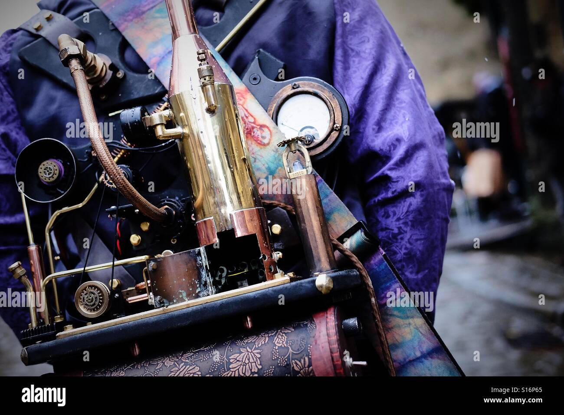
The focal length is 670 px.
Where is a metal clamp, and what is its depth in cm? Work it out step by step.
Pixel: (294, 149)
Opposite edges: (291, 138), (300, 176)
Apparent size = √((300 - 291)² + (176 - 138)²) = 39 px
Physical size ≈ 4.0 cm
Depth = focal length · physical size / apparent size = 670 · 4.0 / 39 = 68.7 cm
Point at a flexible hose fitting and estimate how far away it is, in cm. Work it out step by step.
Pixel: (103, 146)
Opposite edges: (59, 38), (159, 221)
Apparent size = √((159 - 59)² + (221 - 38)²) = 209 px
Physical size ≈ 22.0 cm
Depth = focal length · physical size / apparent size = 670 · 22.0 / 209 = 70.5 cm
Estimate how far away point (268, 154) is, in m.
0.775
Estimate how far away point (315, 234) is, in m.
0.693
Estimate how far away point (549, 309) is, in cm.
95.1
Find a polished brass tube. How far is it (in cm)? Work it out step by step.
Pixel: (96, 268)
Opposite edges: (43, 281), (150, 256)
Apparent size = √((150 - 43)² + (281 - 256)²) = 110 px
Physical size ≈ 12.2 cm
Depth = focal length · physical size / apparent size = 670 · 12.2 / 110 = 74.3 cm
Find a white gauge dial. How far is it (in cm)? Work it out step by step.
Pixel: (304, 117)
Opposite edges: (278, 112), (329, 123)
Apparent size = √((329 - 278)² + (123 - 112)²) = 52 px
Physical size ≈ 6.1 cm
Depth = focal length · physical size / apparent size = 670 · 6.1 / 52 = 78.6 cm
